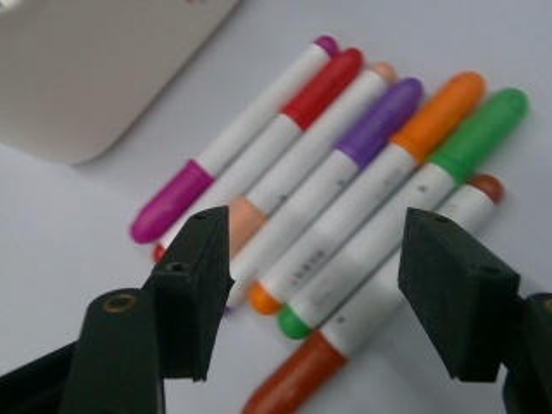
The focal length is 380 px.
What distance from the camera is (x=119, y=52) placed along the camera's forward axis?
0.172 meters

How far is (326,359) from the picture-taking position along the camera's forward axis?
0.139 metres

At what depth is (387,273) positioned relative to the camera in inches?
5.65

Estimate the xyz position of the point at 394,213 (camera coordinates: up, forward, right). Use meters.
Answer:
(-0.002, 0.149, 0.047)

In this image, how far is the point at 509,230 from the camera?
148mm

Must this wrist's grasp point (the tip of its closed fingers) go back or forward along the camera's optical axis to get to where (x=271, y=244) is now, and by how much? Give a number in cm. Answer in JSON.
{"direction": "forward", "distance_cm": 4.7}

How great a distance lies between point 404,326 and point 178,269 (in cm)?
10.7

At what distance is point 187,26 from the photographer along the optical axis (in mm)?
191

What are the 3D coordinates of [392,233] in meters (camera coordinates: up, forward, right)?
(-0.011, 0.148, 0.046)

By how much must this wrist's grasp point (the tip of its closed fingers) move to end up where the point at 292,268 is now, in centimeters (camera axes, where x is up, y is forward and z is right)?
(-1.8, 4.1, -0.3)

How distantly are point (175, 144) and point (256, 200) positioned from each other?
6.6 cm

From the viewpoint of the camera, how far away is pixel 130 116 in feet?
0.656

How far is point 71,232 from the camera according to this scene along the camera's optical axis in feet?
0.666

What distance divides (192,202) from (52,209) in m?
0.093

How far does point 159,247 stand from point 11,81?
0.288 feet

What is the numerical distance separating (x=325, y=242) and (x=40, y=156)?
0.484 feet

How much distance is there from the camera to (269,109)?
17.8 centimetres

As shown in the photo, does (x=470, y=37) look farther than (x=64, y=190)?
No

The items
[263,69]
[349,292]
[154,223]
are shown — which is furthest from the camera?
[263,69]

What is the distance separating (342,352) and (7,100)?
165 millimetres

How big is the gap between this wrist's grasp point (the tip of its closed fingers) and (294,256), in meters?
0.044

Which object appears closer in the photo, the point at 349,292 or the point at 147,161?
the point at 349,292

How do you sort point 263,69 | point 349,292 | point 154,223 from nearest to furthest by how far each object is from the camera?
point 349,292 < point 154,223 < point 263,69

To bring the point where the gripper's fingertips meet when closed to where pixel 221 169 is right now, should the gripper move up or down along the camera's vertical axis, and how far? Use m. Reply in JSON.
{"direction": "up", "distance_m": 0.024}

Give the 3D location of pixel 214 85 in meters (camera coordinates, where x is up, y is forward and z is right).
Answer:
(0.067, 0.207, -0.034)

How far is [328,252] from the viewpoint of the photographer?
0.501 ft
